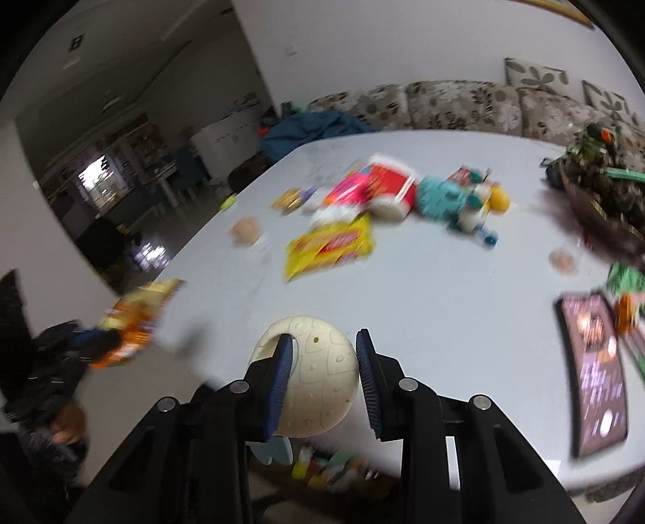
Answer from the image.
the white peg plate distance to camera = Not in frame.
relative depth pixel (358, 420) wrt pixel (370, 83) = -45.7 inches.
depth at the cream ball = 4.1 inches.
